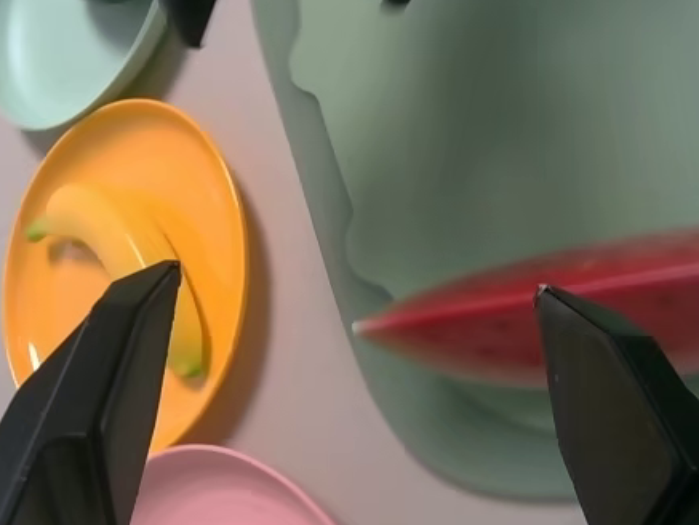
Is the surface at x=549, y=512 more than 440 mm from where the picture was taken?
A. Yes B. No
B
Is the surface at x=312, y=239 more than 700 mm from where the picture was taken?
A. Yes B. No
B
Is the surface at x=119, y=476 more than 150 mm from where the picture was taken?
A. No B. Yes
A
Is the surface at x=488, y=152 more than 400 mm from where the picture was taken?
A. No B. Yes
A
Is the surface at x=90, y=199 more than 200 mm from where the picture was taken?
A. Yes B. No
A
Is the surface at x=331, y=524 more than 400 mm from where the picture was taken?
A. No B. Yes
A
Find the depth of the surface at x=456, y=212.
A. 170 mm B. 407 mm C. 263 mm D. 110 mm
C
Let me check the distance from the surface at x=549, y=512 to the surface at x=488, y=152.
A. 655 mm B. 138 mm C. 1426 mm D. 301 mm
B
